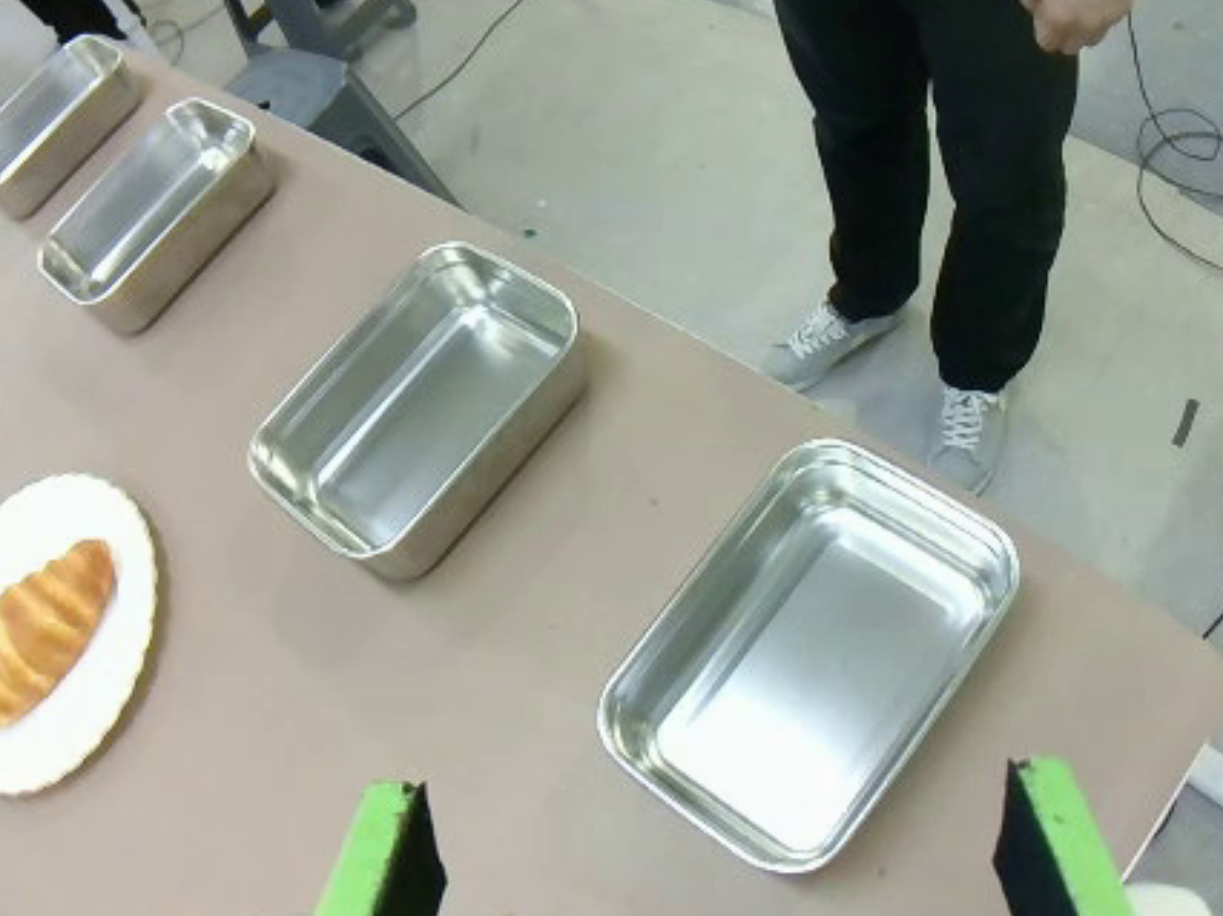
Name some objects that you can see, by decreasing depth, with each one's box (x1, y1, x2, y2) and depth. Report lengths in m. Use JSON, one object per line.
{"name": "gray plastic stool", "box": [227, 49, 456, 204], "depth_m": 1.491}
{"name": "silver metal tray", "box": [37, 98, 273, 333], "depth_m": 0.743}
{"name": "silver metal tray", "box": [250, 244, 586, 580], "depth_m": 0.608}
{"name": "silver metal tray", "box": [600, 439, 1019, 873], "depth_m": 0.506}

